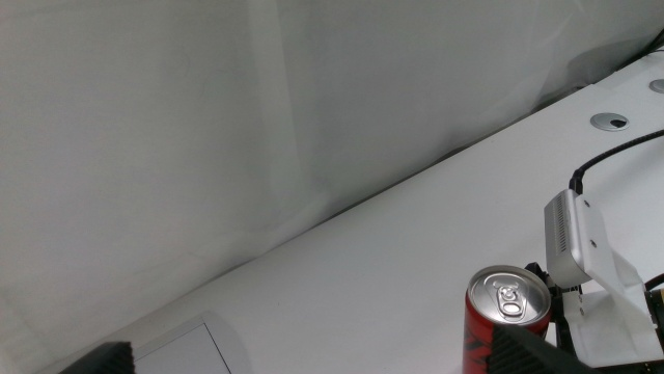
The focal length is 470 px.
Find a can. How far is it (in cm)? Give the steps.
Location: (508, 297)
Edge pixels: (465, 319), (549, 319)
Span in pixels = 549 - 465 = 84 px
Actual span ~ 4.9 cm
Distance from the camera = focal length * actual span / span in pixels = 470 * 4.9 / 84 = 27.4 cm
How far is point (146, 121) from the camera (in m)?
0.402
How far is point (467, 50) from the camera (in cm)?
60.3
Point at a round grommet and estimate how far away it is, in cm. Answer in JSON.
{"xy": [607, 121], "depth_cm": 62.6}
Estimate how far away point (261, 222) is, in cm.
53.7
